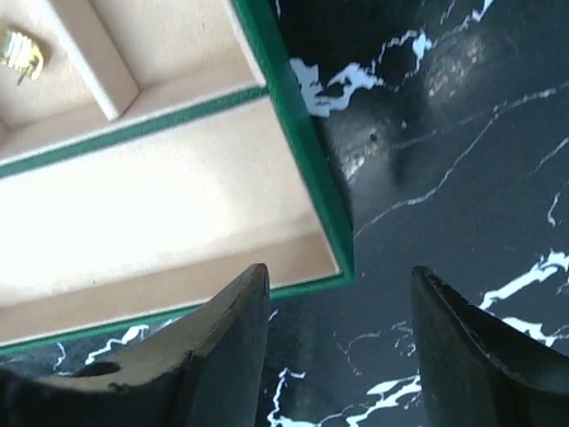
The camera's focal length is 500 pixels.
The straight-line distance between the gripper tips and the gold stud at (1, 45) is 10.7cm.
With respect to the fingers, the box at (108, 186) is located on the left.
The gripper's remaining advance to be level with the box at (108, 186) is 2.6cm.
